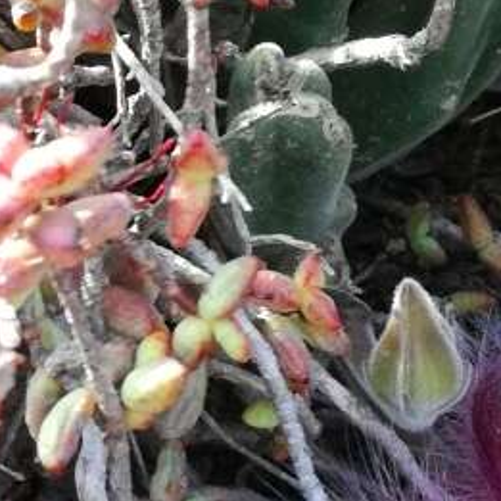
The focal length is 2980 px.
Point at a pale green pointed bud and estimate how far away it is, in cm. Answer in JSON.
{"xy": [417, 359], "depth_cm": 33.6}
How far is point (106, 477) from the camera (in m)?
0.323
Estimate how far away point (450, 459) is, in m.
0.351
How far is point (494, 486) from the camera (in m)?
0.346
